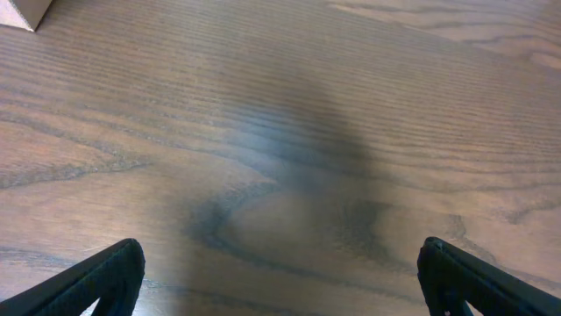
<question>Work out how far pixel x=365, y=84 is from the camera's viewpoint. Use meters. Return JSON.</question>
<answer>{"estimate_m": 0.232}</answer>
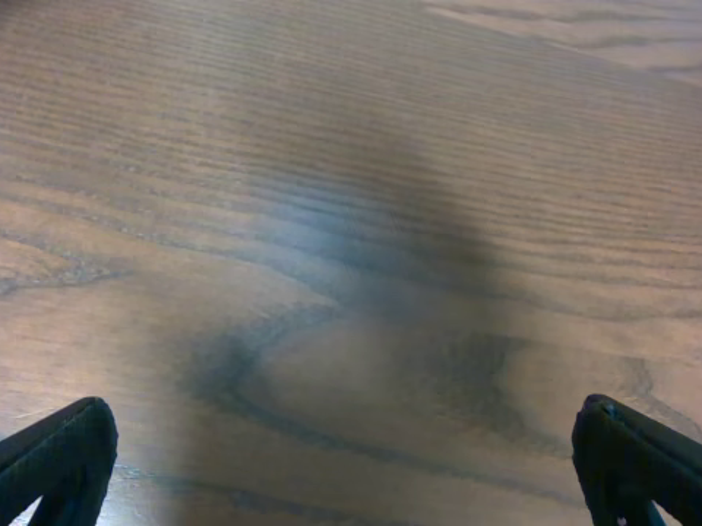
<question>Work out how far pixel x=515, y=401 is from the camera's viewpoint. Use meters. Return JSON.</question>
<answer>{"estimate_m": 0.186}</answer>
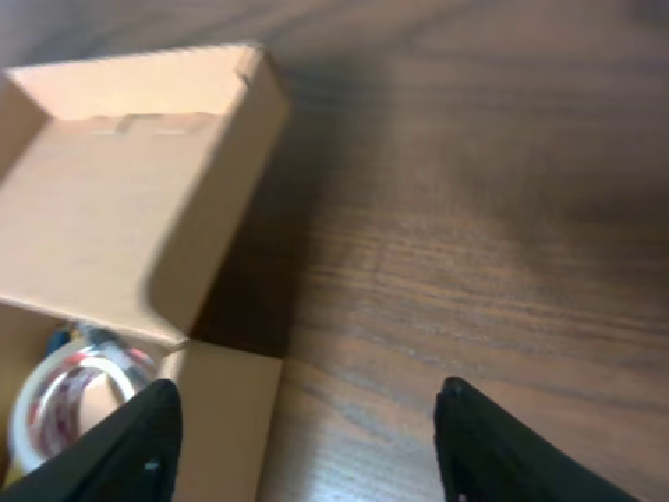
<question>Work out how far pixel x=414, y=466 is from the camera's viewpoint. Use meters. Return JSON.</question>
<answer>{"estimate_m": 0.228}</answer>
